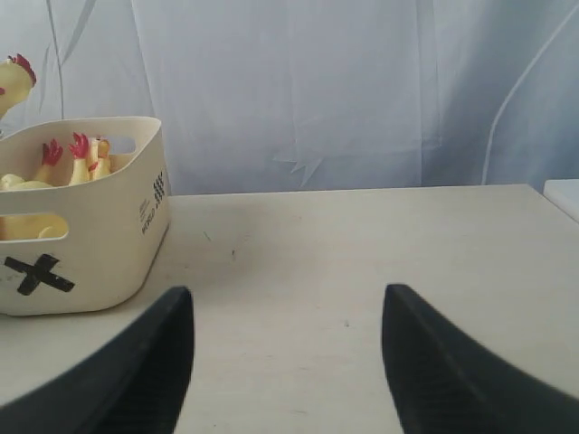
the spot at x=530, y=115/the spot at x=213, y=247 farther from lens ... the spot at x=530, y=115
